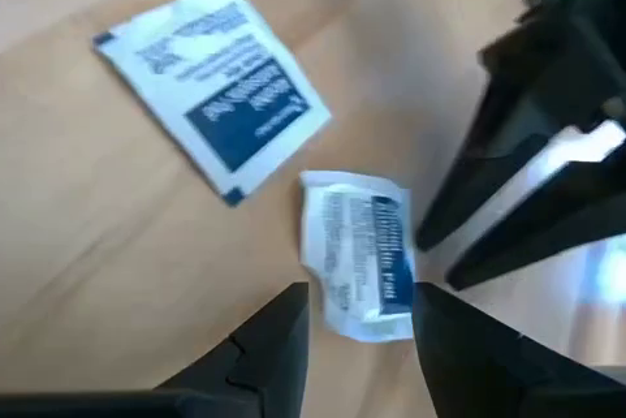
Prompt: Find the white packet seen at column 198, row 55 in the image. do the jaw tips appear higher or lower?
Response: Lower.

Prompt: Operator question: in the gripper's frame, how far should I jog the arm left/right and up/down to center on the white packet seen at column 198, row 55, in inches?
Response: Left by 1.8 in and up by 2.3 in.

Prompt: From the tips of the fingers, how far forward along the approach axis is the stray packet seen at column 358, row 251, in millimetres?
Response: About 21 mm.

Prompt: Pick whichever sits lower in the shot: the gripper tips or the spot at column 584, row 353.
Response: The spot at column 584, row 353.

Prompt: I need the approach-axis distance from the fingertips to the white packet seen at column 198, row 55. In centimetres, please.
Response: About 2.6 cm.

